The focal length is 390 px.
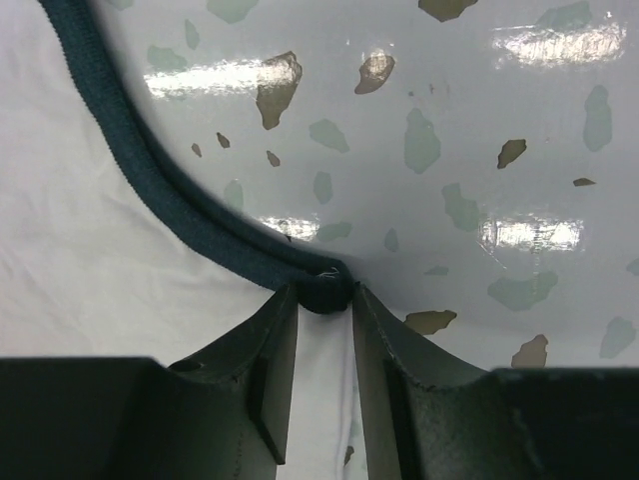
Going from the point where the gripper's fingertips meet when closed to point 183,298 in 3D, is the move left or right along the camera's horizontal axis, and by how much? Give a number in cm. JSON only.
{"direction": "left", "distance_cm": 6.3}

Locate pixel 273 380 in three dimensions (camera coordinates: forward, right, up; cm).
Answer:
(8.3, -1.2, -2.8)

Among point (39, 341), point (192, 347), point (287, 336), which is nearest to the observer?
point (287, 336)

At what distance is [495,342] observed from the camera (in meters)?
0.15

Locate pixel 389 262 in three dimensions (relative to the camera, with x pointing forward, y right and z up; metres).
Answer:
(0.144, 0.023, -0.006)

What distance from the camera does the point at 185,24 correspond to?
0.13m

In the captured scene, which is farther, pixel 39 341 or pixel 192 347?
pixel 39 341

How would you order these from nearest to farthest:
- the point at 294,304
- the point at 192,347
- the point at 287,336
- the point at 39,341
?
the point at 287,336
the point at 294,304
the point at 192,347
the point at 39,341

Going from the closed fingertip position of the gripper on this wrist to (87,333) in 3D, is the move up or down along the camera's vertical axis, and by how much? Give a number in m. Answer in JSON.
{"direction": "down", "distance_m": 0.027}

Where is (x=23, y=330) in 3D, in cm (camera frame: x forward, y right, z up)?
(21.2, -16.6, -4.6)

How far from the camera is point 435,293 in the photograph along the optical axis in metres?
0.14

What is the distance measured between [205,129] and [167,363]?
0.12 meters

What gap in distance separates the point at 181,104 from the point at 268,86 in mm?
34

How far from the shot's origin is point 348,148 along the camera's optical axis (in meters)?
0.13

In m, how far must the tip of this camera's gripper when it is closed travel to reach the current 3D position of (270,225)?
0.03

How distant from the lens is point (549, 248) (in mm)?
129

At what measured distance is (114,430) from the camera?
1.20 inches

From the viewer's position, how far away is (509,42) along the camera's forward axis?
0.356 feet

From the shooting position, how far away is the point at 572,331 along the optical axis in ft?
0.45

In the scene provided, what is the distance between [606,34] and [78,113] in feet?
0.58

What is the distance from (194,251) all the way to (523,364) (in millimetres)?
138

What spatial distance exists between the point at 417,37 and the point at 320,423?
0.541ft

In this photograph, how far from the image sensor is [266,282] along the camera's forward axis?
15.6 centimetres

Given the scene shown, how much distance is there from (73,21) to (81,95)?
0.02m

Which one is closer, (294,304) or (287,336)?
(287,336)

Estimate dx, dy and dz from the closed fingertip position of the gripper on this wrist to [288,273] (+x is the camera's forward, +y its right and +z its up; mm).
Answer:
(2, -14, 7)
